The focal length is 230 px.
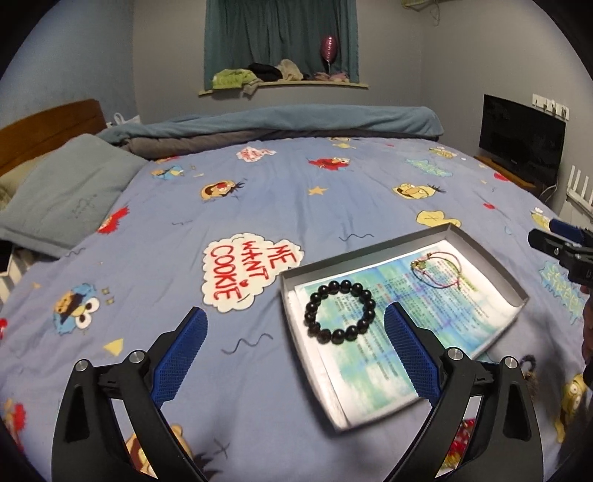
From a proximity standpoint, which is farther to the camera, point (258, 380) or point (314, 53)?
point (314, 53)

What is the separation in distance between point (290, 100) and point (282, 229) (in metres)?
1.942

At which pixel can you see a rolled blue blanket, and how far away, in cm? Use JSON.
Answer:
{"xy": [297, 121], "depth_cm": 94.9}

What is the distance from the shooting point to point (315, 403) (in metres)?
0.172

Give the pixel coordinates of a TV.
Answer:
(523, 137)

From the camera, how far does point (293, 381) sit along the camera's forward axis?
0.192m

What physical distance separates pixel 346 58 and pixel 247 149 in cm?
187.9

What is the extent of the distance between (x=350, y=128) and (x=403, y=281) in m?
0.921

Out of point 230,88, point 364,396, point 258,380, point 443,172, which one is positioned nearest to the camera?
point 364,396

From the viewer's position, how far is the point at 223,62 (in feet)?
5.343

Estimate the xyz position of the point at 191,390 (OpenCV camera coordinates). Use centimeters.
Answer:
(-10.6, 14.6, 17.7)

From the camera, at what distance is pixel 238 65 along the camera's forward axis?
1.852 meters

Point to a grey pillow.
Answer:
(70, 189)

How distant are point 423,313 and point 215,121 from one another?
1064mm

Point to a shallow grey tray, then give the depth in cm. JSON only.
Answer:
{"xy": [371, 248], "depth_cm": 29.4}

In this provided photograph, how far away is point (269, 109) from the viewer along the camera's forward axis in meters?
0.933

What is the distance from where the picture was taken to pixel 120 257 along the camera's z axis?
0.329 m

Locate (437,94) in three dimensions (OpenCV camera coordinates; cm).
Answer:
(139.2, -148.4, 156.0)

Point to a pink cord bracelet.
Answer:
(420, 263)

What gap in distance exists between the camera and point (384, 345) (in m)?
0.214

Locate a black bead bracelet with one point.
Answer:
(323, 336)

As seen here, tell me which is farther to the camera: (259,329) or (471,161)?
(471,161)

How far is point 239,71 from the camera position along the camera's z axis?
1580mm
